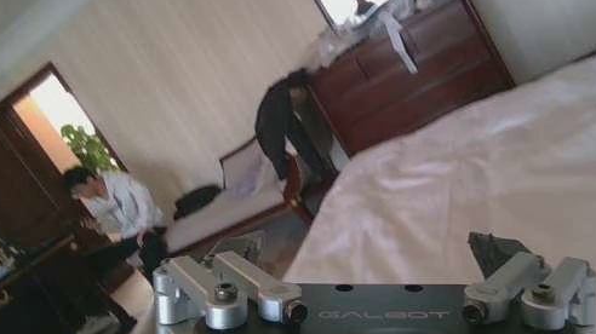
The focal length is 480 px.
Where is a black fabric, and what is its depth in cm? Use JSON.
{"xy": [195, 200], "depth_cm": 396.5}
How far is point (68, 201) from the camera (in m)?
4.63
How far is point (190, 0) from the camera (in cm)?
364.1
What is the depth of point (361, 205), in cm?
120.1
